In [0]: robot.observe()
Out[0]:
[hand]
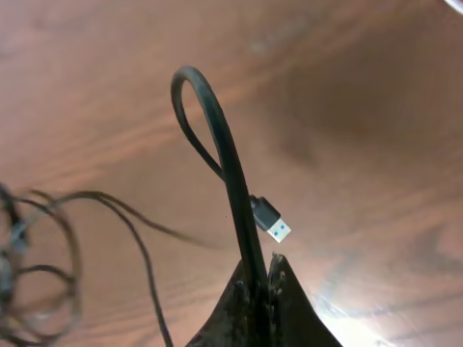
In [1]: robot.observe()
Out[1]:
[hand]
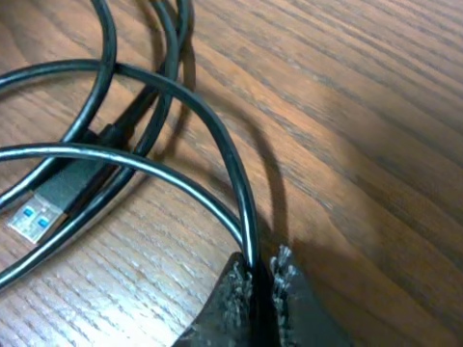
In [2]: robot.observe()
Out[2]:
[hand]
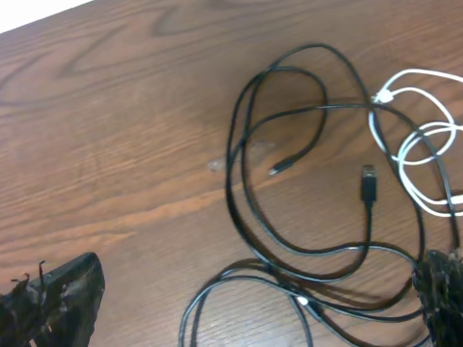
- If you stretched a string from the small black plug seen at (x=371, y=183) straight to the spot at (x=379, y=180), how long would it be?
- 0.013 metres
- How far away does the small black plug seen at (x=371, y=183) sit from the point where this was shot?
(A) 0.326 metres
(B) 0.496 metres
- A
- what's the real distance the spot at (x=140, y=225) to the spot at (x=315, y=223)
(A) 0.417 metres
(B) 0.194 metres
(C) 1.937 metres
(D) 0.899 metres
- B
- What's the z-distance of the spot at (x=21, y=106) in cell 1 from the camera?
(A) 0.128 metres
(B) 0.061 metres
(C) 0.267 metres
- A
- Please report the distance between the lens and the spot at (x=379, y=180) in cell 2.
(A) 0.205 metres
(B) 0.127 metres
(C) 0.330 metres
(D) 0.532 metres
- C
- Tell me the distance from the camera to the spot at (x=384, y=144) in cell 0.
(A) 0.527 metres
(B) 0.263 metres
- B
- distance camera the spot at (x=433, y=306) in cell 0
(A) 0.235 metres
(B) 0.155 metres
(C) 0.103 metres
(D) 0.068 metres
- A
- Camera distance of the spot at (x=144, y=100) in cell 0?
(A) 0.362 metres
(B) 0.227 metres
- A
